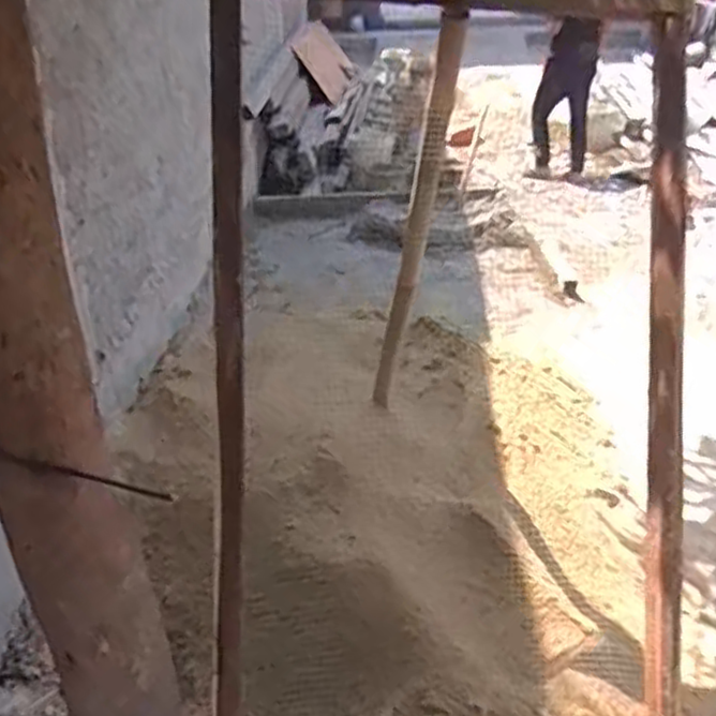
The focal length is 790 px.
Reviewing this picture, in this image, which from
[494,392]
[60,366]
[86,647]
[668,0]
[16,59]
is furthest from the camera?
[494,392]

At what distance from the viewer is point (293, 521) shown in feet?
6.13

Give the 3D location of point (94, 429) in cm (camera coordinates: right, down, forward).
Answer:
(-38.6, 10.5, 115.7)

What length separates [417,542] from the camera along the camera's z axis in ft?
6.22

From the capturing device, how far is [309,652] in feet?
5.55

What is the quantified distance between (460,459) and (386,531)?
404 mm

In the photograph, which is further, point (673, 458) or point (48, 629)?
point (673, 458)

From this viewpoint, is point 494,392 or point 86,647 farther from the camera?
point 494,392

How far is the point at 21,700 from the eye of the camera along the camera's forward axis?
1.76 meters

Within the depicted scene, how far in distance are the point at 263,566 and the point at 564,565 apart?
748mm

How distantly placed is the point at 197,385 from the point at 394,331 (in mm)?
818

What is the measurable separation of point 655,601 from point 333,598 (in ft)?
2.15

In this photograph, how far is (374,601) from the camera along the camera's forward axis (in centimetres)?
169.7

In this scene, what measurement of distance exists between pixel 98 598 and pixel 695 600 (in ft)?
5.12

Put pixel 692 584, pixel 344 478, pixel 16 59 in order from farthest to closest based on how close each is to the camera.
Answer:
pixel 692 584 → pixel 344 478 → pixel 16 59

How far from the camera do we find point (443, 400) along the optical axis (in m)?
2.52

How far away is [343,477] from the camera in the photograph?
75.89 inches

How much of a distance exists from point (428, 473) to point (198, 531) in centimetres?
60.6

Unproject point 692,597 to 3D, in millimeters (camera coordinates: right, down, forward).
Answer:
(877, 628, 2094)

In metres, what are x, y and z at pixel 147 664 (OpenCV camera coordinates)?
(-0.345, 0.502, 1.296)

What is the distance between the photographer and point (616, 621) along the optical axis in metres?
1.90

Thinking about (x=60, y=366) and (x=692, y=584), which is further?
(x=692, y=584)

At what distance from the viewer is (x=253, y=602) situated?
176.2 cm
